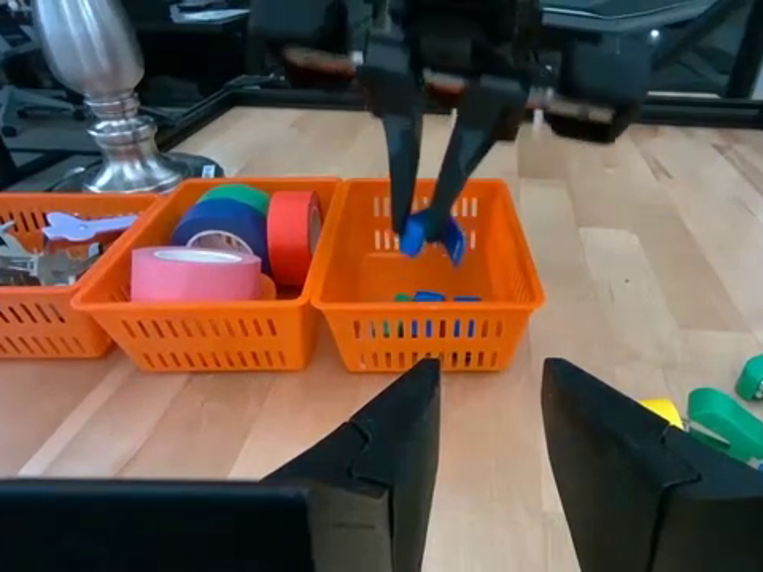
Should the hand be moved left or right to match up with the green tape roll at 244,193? left
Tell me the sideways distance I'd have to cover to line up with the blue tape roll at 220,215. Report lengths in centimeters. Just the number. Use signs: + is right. -14.7
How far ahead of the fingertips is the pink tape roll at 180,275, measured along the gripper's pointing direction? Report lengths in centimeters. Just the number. 15.1
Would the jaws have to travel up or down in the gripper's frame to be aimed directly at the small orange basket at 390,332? down
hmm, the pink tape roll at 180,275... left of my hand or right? left
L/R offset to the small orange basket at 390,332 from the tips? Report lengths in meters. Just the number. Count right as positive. -0.037
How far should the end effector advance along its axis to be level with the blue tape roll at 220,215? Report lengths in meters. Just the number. 0.215
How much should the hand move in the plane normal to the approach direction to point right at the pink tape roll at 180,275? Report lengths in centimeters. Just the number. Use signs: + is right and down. -14.4, 2.6
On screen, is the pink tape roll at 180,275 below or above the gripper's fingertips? above
